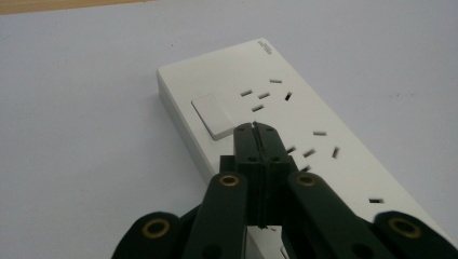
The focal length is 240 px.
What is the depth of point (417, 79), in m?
0.211
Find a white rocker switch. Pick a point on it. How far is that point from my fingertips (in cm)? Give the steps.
Where the fingertips would meet: pixel (249, 145), depth ≈ 11.4 cm
White rocker switch: pixel (214, 114), depth ≈ 13.2 cm
Forward = object depth − fingertip depth = 13.2 − 11.4 = 1.8 cm
Right of the fingertips ≈ -1.8 cm
Down from the fingertips ≈ -1.6 cm
Total distance = √(forward² + right² + down²) = √(1.8² + (-1.8)² + (-1.6)²) = 3.0 cm
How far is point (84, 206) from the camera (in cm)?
12.3
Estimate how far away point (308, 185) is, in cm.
7.1
